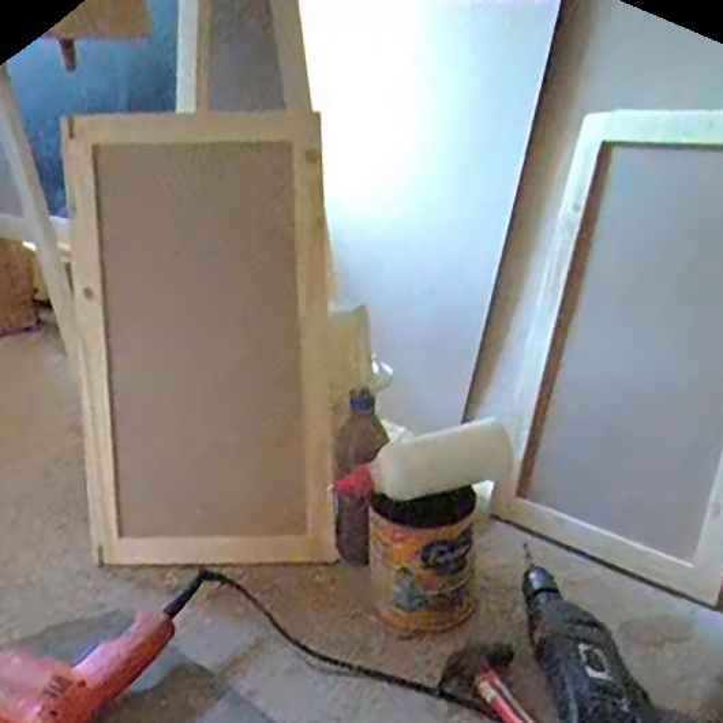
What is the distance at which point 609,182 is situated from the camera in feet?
3.87

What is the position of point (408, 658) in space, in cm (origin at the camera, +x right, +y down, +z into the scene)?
(5.4, 34.2, 88.9)

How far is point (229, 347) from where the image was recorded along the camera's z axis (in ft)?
3.35

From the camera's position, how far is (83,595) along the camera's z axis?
98.9 centimetres

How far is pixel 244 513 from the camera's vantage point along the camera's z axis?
103.9 cm

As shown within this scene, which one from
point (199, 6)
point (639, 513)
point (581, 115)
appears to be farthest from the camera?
point (639, 513)

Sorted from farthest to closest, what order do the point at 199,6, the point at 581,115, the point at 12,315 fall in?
the point at 12,315
the point at 581,115
the point at 199,6

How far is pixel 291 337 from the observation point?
3.304 feet

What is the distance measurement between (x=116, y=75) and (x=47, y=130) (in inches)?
6.11

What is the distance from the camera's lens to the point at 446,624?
86.5 centimetres

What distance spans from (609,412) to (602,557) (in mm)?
422

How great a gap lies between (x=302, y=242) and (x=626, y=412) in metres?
0.74

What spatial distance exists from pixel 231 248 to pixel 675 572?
70.3cm

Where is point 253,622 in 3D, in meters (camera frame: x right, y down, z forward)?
(-0.127, 0.306, 0.904)

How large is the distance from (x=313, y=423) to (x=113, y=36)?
0.59 metres

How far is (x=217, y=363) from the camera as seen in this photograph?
1.03 meters

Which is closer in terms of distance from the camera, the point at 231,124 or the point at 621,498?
the point at 231,124

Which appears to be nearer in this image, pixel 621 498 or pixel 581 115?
pixel 581 115

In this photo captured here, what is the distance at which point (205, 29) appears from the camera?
3.209 feet

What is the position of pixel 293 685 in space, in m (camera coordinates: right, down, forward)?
(-0.072, 0.346, 0.825)

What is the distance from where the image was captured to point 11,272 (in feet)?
6.55

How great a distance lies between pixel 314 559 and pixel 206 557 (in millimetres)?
145
